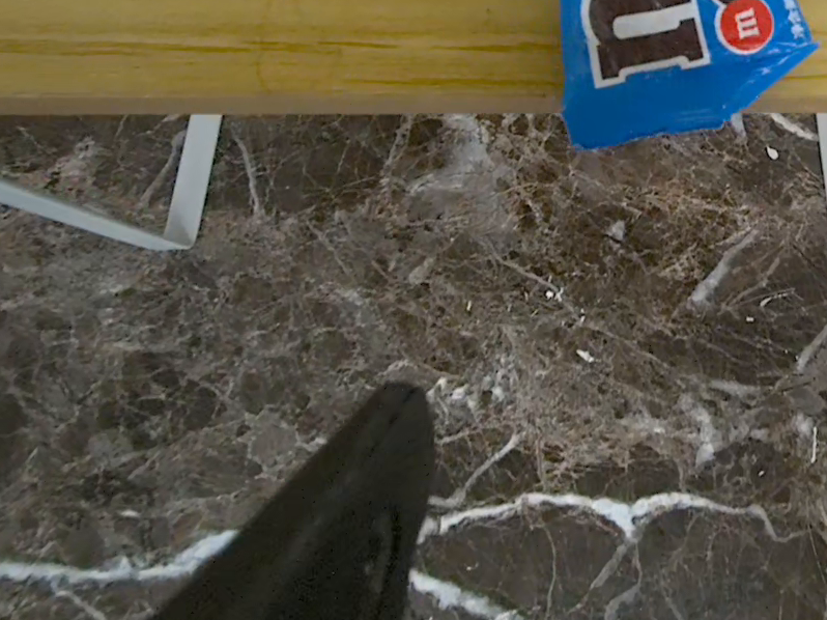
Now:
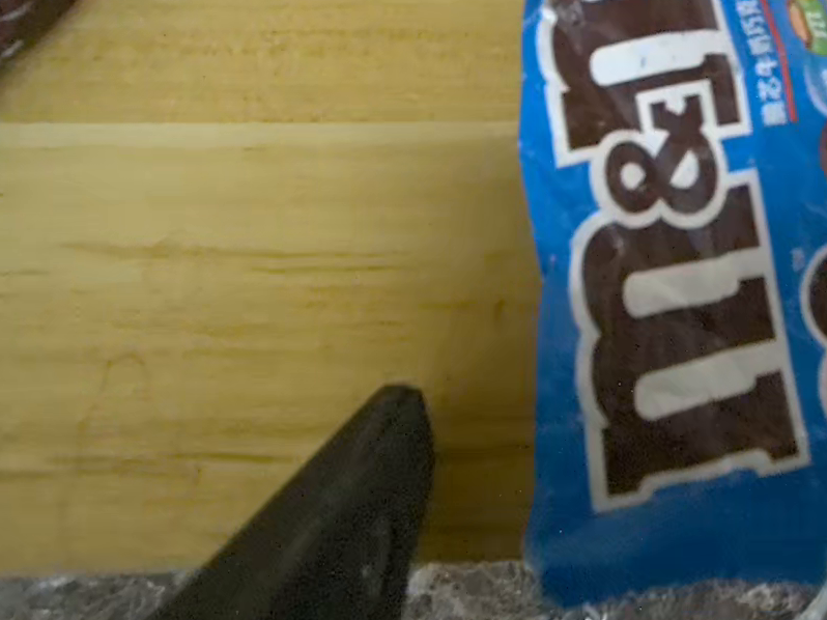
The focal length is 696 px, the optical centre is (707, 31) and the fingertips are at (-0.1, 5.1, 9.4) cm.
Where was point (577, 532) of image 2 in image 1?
[588, 97]
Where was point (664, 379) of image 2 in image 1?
[629, 20]
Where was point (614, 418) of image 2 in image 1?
[602, 40]
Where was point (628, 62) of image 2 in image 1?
out of view
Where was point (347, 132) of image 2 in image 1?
out of view
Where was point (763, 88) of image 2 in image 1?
out of view
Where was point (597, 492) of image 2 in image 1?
[596, 78]
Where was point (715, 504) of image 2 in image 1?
[659, 83]
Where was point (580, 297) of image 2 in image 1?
out of view
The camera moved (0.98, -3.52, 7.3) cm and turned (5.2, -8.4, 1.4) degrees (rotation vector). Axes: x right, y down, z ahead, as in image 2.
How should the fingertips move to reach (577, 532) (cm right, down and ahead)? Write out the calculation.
Match in image 1: (588, 97)
Lens distortion: small
With the camera's turn undone = (588, 97) rotated by (-5.2, 8.4, -1.4) degrees = (693, 162)
Disparity in y = 162 - 532 = -370 px
Pixels from centre = 162 - 31 = 131 px
Depth = (focal length × move down - pixels from centre × move ahead) / disparity = (696 × (-3.52) - 131 × 7.3) / (-370) = (-2449.92 - 956.3) / (-370) = -3406.22 / (-370) = 9.2 cm
Right of the camera ≈ -1.7 cm
Down from the camera ≈ 6.2 cm
From the fingertips = (right, down, depth) - fingertips = (-1.7, 6.2, 9.2) - (-0.1, 5.1, 9.4) = (-1.6, 1.1, -0.2) cm
Between the fingers? yes
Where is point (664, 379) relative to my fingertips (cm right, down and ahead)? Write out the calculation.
Match in image 1: (629, 20)
Lens distortion: small, but non-square pixels can throw off triangulation
Depth by eye ≈ 8.5 cm
Right of the camera ≈ -0.5 cm
Down from the camera ≈ 4.0 cm
From the fingertips = (right, down, depth) - fingertips = (-0.5, 4.0, 8.5) - (-0.1, 5.1, 9.4) = (-0.4, -1.1, -0.9) cm
Between the fingers? maybe
